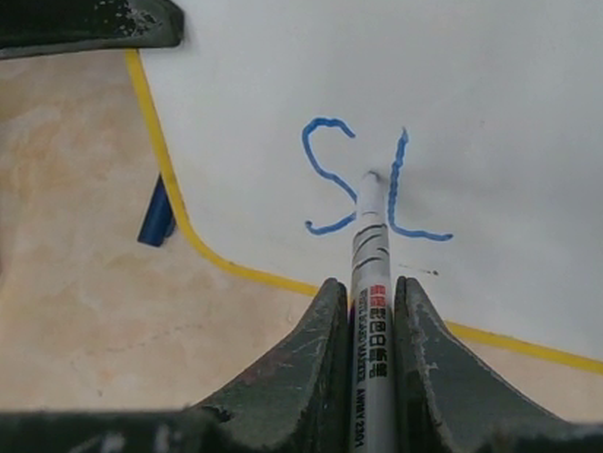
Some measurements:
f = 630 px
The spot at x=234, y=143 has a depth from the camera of 23.1 centimetres.
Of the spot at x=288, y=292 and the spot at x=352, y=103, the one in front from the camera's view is the spot at x=352, y=103.
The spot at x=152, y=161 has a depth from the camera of 32.9 centimetres.
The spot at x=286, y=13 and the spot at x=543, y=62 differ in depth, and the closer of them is the spot at x=543, y=62.
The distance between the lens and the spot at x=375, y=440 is 8.8 centimetres.
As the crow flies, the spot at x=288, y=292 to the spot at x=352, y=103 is 11.9 centimetres.
